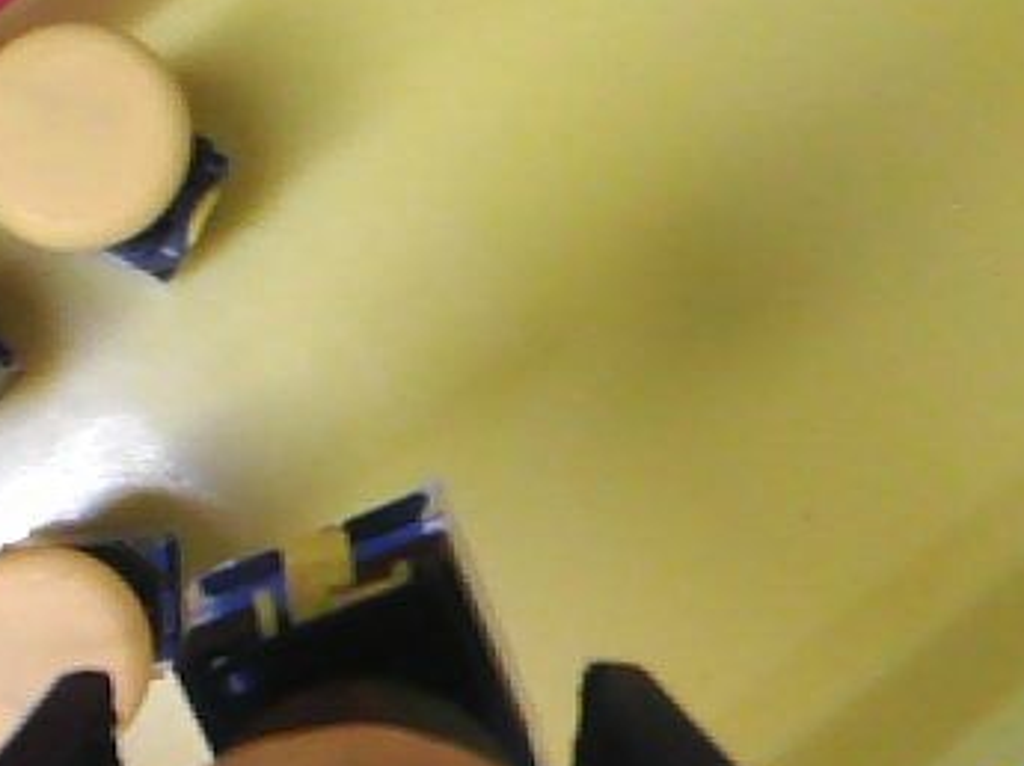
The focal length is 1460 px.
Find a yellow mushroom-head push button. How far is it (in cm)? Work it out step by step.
Pixel: (84, 158)
Edge pixels: (58, 248), (128, 37)
Span in the image = sqrt((128 - 58)^2 + (248 - 37)^2) = 222 px
Actual span ≈ 3.8 cm
Distance from the camera = focal length * actual span / span in the image = 1460 * 3.8 / 222 = 25.0 cm
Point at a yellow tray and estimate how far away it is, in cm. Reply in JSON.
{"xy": [758, 120], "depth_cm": 32.2}
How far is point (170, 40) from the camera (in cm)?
32.2
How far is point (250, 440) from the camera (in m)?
0.322
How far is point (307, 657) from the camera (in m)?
0.141
